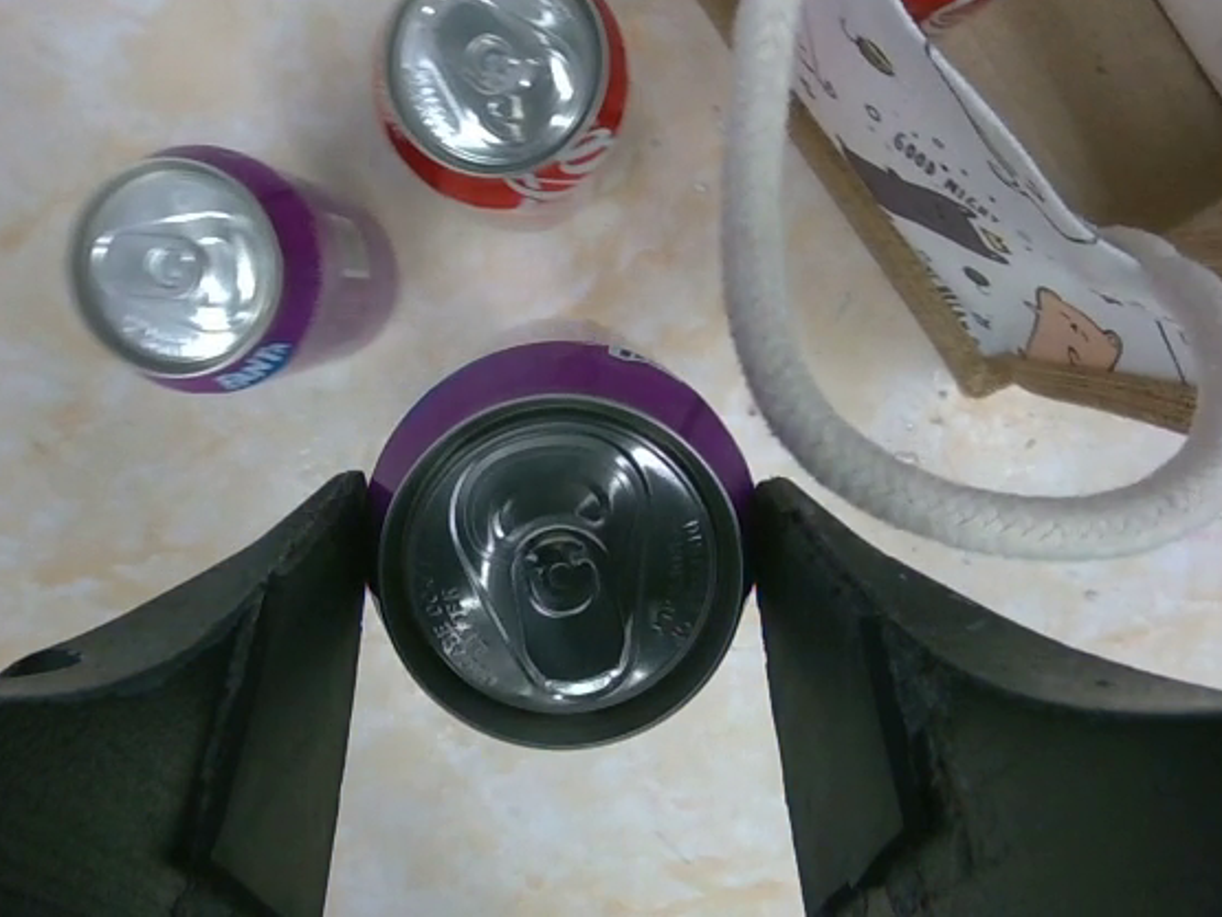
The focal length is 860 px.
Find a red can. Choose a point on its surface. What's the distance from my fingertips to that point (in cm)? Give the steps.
Where the fingertips would meet: pixel (568, 501), depth ≈ 14.9 cm
Red can: pixel (504, 78), depth ≈ 20.3 cm
Forward = object depth - fingertip depth = 20.3 - 14.9 = 5.4 cm
Right of the fingertips ≈ -1.5 cm
Down from the fingertips ≈ -9.3 cm
Total distance = sqrt(forward^2 + right^2 + down^2) = sqrt(5.4^2 + (-1.5)^2 + (-9.3)^2) = 10.9 cm
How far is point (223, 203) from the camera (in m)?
0.210
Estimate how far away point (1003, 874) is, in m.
0.067
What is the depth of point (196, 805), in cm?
7.3
